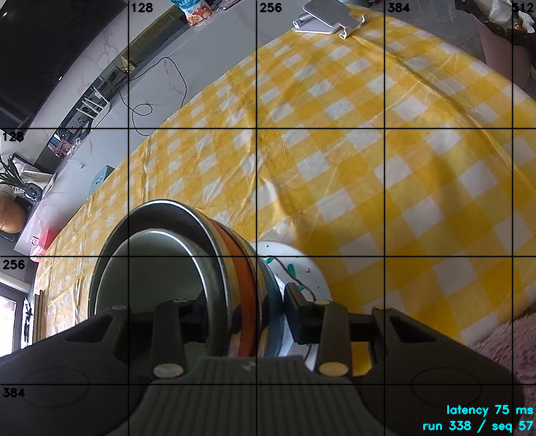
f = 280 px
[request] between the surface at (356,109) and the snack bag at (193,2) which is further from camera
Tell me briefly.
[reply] That would be the snack bag at (193,2).
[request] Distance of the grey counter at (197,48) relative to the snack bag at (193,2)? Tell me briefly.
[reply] Close to 0.32 metres.
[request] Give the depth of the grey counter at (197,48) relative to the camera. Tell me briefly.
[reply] Looks like 1.29 metres.
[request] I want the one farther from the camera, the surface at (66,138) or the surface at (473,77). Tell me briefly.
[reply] I'd go with the surface at (66,138).
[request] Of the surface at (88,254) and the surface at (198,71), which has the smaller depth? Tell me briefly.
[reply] It looks like the surface at (88,254) is nearer.
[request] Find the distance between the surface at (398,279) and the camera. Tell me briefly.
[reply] It's about 0.20 metres away.
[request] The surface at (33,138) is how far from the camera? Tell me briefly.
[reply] The camera is 1.48 metres from the surface at (33,138).
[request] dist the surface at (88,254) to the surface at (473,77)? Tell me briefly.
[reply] Somewhere around 0.72 metres.
